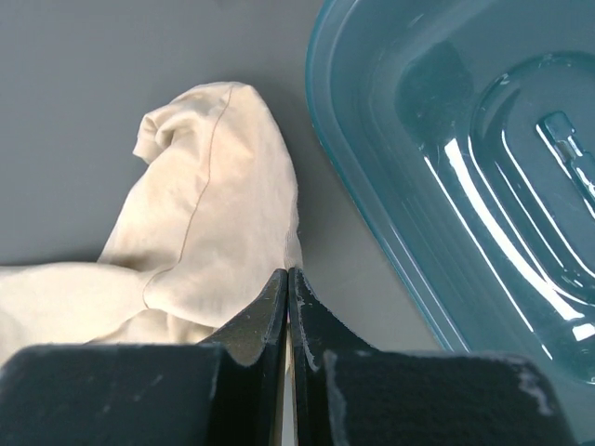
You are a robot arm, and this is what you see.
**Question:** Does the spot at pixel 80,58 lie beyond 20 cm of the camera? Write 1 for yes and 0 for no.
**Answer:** 1

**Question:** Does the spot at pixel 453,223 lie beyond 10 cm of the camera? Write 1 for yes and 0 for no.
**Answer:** 1

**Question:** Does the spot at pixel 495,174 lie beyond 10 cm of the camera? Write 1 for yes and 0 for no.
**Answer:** 1

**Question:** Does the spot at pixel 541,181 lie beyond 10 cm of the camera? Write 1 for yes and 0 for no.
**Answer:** 1

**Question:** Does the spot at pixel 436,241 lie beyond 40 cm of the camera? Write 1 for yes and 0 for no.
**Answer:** 0

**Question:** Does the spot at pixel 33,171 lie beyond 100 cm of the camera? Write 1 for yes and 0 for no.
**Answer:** 0

